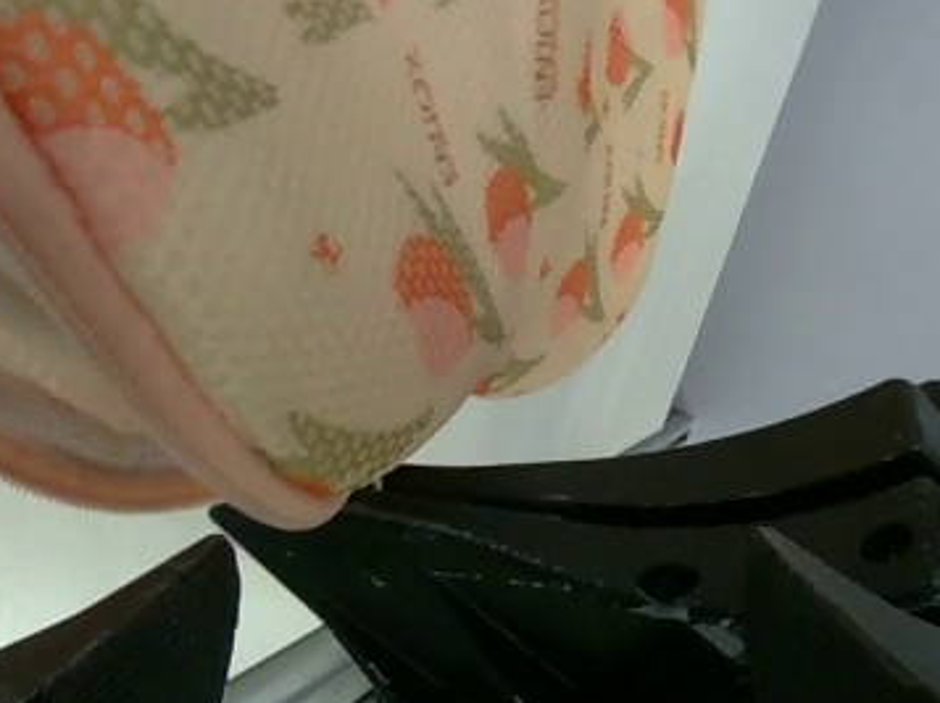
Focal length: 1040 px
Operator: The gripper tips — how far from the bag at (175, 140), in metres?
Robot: 0.071
